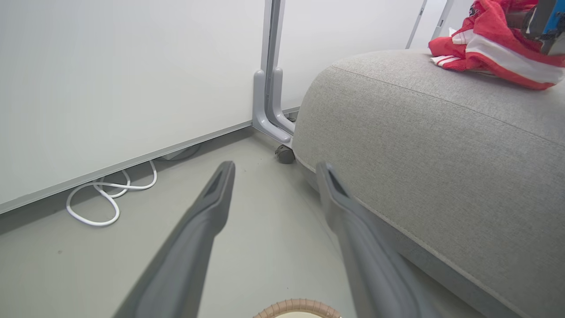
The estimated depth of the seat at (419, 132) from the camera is 0.302 meters.
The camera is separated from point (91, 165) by 0.437 meters.
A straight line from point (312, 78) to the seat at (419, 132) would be 0.609 meters long.
